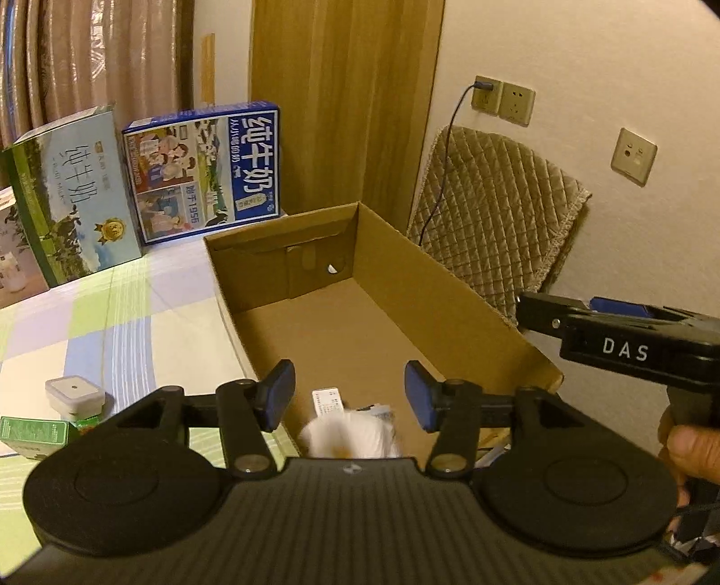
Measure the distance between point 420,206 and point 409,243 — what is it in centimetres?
53.3

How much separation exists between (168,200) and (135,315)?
0.723 feet

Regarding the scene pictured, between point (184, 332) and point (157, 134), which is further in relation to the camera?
point (157, 134)

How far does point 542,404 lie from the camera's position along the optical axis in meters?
0.082

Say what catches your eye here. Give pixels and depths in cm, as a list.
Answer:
- checked tablecloth (113, 324): 39.6 cm
- cardboard box (428, 293): 37.2 cm

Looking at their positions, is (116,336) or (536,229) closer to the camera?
(116,336)

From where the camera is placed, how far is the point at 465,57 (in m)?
0.667

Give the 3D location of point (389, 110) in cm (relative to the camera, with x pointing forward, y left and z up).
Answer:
(76.8, -9.6, 44.0)

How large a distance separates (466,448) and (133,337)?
45.6 cm

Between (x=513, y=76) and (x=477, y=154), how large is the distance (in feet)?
0.710

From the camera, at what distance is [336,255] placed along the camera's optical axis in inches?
18.67

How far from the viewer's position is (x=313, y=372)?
0.383 metres

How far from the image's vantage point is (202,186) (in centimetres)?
54.0

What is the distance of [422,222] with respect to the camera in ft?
2.891

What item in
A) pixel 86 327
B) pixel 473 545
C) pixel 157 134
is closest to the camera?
pixel 473 545

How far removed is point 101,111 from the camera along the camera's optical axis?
0.353 metres

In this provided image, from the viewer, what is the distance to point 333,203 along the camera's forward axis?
2.779 feet

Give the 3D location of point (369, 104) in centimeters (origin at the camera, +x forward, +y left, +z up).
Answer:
(72.4, -4.3, 43.2)
